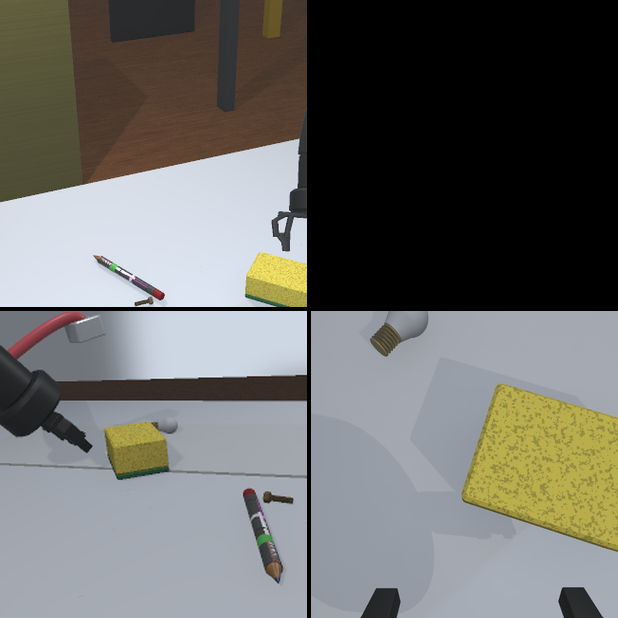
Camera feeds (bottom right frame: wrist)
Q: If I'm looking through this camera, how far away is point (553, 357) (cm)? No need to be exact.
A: Around 16 cm.
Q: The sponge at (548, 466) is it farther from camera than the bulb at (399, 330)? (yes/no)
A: No.
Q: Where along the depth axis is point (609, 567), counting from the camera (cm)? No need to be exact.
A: Around 14 cm.
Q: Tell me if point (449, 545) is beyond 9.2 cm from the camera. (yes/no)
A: Yes.
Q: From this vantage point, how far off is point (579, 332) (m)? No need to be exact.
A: Around 0.17 m.
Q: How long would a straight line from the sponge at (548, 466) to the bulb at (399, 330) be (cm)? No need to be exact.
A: Around 12 cm.
